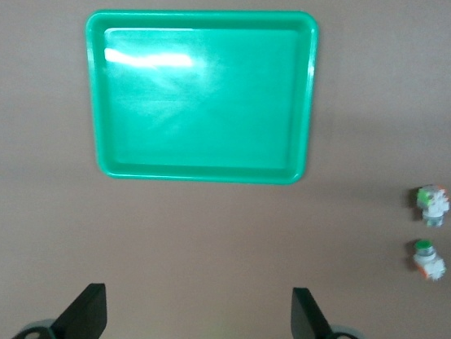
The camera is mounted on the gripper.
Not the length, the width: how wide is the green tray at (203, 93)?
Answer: Around 33.8 centimeters across.
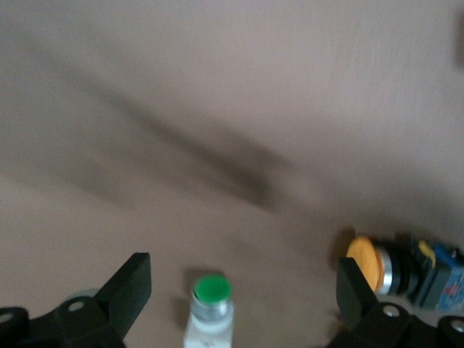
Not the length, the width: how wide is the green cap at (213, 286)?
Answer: Around 2.4 centimeters across.
